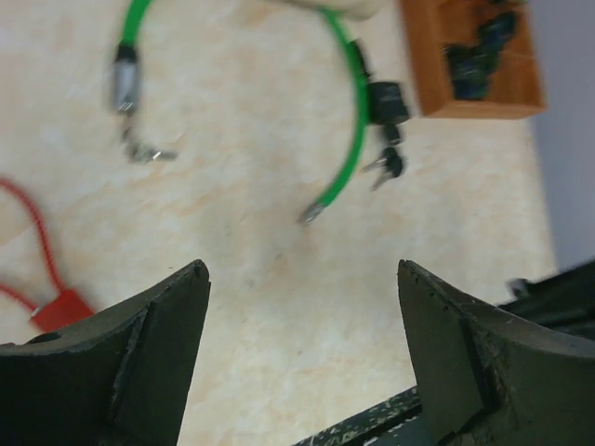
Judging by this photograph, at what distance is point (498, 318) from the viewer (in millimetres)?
88

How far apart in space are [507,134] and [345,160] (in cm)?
36.2

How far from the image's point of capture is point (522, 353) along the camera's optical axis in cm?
6.3

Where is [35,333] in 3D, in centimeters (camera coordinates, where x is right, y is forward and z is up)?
(-19.3, 26.0, -7.9)

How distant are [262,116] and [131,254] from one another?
0.188 meters

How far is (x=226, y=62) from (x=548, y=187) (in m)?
0.620

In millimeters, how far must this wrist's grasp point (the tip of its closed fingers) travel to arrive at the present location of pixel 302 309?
241

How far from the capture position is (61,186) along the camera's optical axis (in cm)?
28.3

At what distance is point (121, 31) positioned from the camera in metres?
0.318

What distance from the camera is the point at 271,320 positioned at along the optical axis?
1.181ft

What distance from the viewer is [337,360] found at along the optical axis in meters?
0.393

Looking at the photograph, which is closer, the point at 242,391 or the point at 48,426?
the point at 48,426

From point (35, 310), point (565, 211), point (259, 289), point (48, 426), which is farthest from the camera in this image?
point (565, 211)

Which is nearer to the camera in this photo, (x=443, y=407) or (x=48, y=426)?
(x=48, y=426)

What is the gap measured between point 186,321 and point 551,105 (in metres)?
0.787

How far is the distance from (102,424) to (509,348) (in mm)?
81

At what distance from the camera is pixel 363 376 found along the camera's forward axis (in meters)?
0.408

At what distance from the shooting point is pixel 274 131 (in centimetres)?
38.6

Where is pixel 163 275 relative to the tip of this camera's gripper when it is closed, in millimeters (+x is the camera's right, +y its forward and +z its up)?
(-122, 165, -26)

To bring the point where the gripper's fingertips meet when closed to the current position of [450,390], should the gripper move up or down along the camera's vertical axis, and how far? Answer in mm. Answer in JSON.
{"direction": "down", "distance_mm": 25}

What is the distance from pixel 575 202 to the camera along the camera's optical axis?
655 mm

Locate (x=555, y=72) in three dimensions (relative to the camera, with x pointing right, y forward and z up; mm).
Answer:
(468, 663, 280)

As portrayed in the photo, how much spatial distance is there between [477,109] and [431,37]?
122mm

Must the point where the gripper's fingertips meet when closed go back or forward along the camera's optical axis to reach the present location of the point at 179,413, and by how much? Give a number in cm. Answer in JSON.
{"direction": "back", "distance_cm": 3.5}

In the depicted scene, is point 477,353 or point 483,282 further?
point 483,282

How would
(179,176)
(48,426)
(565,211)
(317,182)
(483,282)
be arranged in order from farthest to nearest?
(565,211) → (483,282) → (317,182) → (179,176) → (48,426)

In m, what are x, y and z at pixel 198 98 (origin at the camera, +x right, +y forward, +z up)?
(-0.100, 0.348, 0.121)
